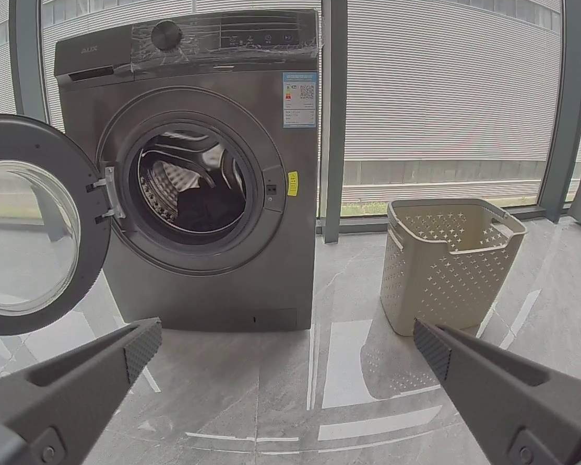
Find how much deeper pixel x=519, y=269 is than pixel x=92, y=276 in this image.
Answer: 43.1 cm
Give me the direct distance from pixel x=525, y=186 to pixel x=518, y=302.
Answer: 94.0 cm
How far back from the lens is pixel x=525, y=186?
Answer: 133.3 cm
Is it pixel x=180, y=33 or pixel x=518, y=302 that's farther from the camera?
Answer: Pixel x=518, y=302
How far back from the lens is pixel x=522, y=247?
Answer: 112.4 cm
